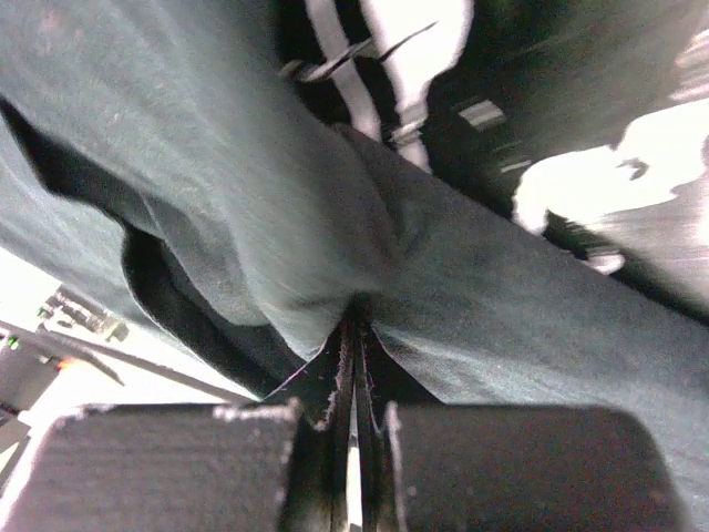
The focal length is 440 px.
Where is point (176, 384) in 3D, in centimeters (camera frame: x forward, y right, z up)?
(38.7, -16.3, -10.2)

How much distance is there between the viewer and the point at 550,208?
8.4 cm

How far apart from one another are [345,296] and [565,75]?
0.260ft

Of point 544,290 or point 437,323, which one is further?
point 437,323

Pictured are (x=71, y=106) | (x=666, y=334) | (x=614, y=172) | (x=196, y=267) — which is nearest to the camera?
(x=614, y=172)

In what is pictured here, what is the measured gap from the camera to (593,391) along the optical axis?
0.121m

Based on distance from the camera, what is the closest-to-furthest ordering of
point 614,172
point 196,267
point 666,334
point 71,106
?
point 614,172
point 666,334
point 71,106
point 196,267

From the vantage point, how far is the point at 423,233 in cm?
10.1

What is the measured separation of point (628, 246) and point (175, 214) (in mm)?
122

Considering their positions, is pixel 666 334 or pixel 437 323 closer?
pixel 666 334

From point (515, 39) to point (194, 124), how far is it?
0.241 ft

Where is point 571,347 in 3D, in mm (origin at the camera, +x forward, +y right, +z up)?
(110, 54, -19)

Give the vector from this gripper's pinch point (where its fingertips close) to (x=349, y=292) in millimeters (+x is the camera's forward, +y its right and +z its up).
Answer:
(-26, -1, 13)

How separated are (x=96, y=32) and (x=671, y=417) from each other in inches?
6.81

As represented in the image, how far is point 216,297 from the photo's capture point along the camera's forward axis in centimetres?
15.5

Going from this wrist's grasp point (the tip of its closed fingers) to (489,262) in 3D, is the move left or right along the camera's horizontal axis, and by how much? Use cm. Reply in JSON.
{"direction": "right", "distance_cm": 3.2}

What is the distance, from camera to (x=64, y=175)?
14.1cm

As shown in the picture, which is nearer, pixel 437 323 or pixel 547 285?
pixel 547 285

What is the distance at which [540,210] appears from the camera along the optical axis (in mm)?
85

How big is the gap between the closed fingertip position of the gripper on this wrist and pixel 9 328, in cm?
47.4

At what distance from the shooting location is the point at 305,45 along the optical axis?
76 mm

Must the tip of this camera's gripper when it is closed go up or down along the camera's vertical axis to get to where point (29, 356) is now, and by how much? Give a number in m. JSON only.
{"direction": "down", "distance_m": 0.070}

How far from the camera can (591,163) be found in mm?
73

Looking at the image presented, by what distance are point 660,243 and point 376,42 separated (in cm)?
6.4

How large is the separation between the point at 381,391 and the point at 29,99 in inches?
5.04

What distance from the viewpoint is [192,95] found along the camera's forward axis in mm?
92

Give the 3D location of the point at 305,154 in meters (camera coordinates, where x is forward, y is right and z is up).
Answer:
(0.091, -0.011, 0.024)
